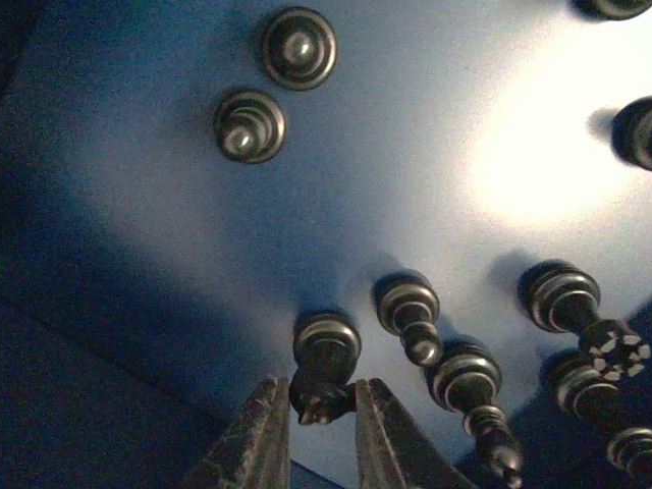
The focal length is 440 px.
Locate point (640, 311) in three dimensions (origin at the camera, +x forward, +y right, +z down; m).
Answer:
(0.118, 0.083, 0.018)

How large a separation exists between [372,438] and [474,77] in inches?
2.95

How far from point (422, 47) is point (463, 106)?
16mm

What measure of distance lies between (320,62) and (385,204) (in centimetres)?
3.6

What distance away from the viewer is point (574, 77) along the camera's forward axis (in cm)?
9.5

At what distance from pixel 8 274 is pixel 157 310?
0.125ft

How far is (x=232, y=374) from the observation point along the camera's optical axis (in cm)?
12.3

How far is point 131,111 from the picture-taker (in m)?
0.096

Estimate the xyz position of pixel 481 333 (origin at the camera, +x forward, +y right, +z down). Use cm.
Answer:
(12.0, 4.2, 2.4)

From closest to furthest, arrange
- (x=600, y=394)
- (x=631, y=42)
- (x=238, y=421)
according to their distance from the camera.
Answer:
(x=238, y=421), (x=631, y=42), (x=600, y=394)

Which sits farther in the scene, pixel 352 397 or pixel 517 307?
pixel 517 307

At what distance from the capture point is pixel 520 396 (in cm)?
12.8

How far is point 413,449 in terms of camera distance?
62mm

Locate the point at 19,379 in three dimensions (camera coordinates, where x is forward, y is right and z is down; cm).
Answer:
(9.7, -6.9, 3.1)

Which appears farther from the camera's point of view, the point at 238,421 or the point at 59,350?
the point at 59,350

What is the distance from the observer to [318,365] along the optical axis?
102mm

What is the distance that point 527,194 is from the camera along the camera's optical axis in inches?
4.14

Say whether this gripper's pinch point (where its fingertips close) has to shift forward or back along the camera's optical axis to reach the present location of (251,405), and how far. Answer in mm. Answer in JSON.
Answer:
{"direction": "back", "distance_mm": 18}

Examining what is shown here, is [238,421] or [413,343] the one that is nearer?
[238,421]

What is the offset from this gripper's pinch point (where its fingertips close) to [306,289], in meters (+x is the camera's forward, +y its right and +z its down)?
(0.018, -0.004, -0.022)

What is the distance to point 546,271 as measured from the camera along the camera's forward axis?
0.112 metres

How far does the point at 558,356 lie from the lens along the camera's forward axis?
0.402 ft

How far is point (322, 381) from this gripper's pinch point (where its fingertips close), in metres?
0.004

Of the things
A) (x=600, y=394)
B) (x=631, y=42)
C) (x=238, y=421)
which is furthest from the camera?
(x=600, y=394)

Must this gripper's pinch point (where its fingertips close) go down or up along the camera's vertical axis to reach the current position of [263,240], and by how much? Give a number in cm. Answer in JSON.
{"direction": "up", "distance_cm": 3.5}

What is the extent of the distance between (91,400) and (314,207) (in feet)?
0.237

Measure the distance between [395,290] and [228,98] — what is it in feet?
0.194
